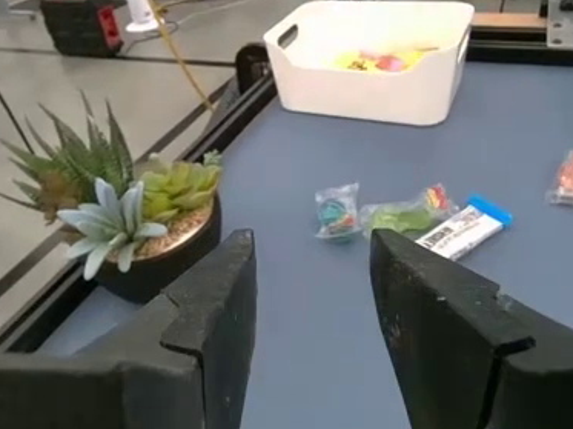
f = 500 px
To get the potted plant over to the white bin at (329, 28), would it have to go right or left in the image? right
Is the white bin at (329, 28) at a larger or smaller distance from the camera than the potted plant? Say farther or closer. farther
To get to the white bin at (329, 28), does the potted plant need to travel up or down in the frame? up
